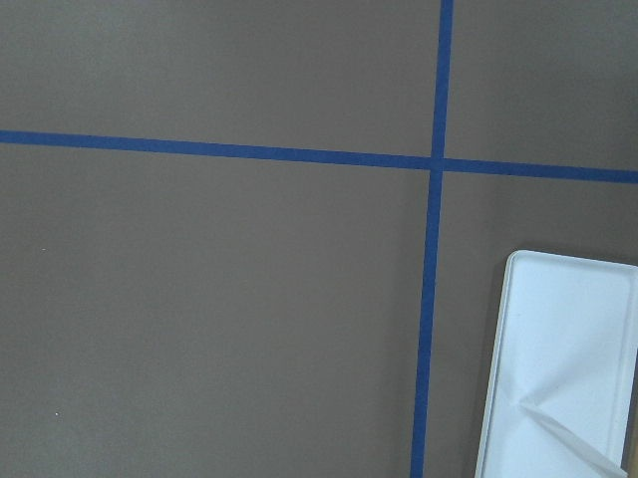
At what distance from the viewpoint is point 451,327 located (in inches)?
14.31

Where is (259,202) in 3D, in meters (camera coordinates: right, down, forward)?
(-0.047, -0.031, 0.367)

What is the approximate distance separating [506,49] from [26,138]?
1.275ft

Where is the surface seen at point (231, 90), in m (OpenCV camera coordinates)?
(-0.070, -0.120, 0.368)

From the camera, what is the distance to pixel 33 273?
1.214ft

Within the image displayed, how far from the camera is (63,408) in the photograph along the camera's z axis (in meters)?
0.369

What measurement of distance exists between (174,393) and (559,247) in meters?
0.324

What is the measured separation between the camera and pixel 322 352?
0.365m

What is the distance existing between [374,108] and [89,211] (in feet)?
0.790

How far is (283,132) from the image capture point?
367mm

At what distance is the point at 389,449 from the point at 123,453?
0.211 m

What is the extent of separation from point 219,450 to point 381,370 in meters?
0.142

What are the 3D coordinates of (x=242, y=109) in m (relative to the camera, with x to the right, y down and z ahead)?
(-0.061, -0.105, 0.368)

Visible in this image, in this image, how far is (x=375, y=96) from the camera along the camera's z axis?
36.6 centimetres

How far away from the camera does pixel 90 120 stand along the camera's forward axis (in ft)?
1.213

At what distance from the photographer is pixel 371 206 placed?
1.198ft

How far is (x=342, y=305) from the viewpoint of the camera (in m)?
0.365

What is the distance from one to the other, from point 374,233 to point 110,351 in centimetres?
23.0
